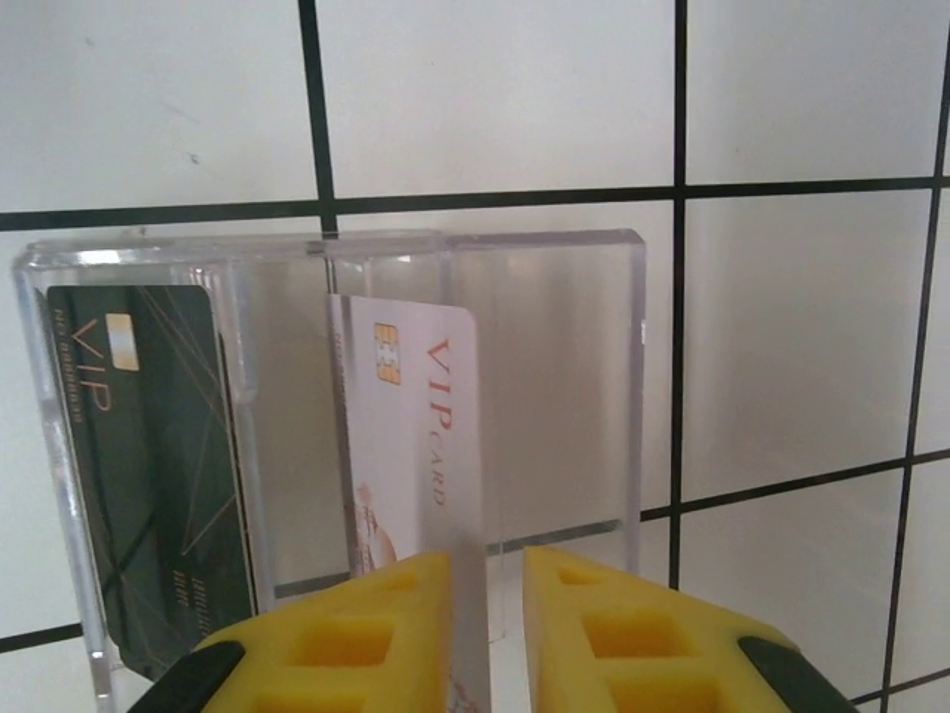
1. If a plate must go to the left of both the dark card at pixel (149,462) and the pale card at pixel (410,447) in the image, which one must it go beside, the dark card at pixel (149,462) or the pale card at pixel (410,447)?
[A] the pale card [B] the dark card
B
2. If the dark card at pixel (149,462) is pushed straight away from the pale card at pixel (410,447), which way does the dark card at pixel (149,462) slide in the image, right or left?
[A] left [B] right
A
